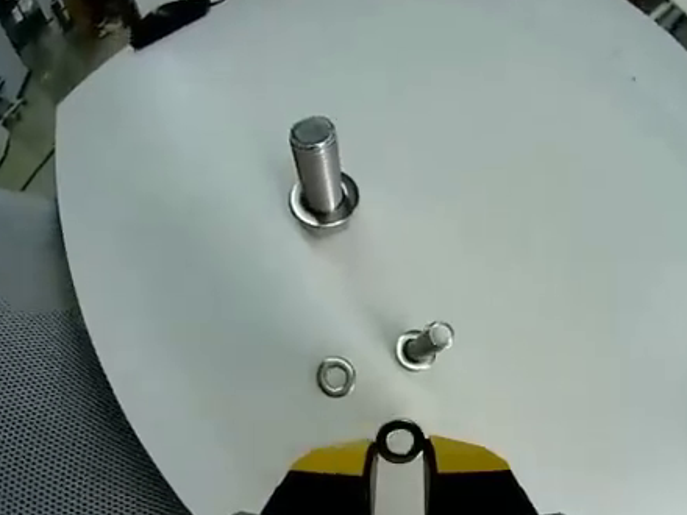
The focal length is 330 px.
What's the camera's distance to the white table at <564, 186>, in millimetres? Approx. 203 mm.
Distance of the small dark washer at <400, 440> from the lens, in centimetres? Approx. 12.6 cm.
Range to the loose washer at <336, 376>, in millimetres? Approx. 162 mm.
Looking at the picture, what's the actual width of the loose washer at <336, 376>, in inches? Approx. 0.8 in.
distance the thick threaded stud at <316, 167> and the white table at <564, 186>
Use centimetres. Approx. 17.5 cm.
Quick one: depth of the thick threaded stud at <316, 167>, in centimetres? Approx. 13.1 cm.
